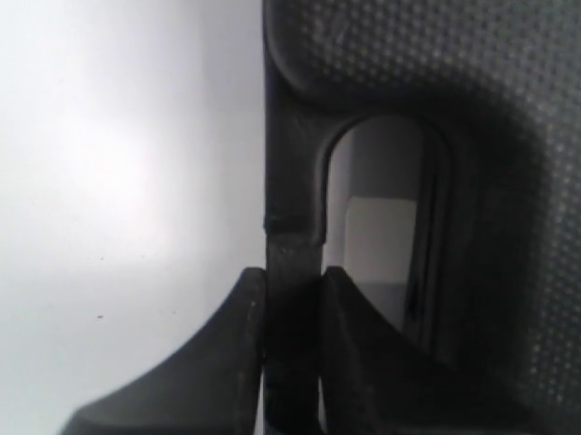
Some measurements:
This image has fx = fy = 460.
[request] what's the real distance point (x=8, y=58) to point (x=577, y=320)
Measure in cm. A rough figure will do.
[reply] Roughly 16 cm in a straight line.
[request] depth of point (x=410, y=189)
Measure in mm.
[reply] Looks like 135 mm.
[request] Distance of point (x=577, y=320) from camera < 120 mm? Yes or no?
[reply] Yes
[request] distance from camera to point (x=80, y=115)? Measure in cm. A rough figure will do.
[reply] Roughly 14 cm.
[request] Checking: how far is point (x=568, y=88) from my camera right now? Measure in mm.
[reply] Point (x=568, y=88) sits about 82 mm away.
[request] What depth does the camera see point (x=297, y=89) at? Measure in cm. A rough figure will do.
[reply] About 9 cm.
